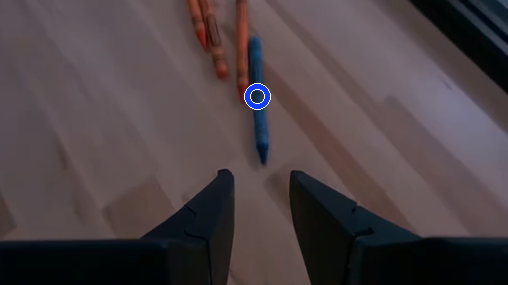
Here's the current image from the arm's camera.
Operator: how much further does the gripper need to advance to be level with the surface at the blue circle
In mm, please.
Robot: 87
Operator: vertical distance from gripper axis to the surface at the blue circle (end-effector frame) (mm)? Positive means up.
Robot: 14
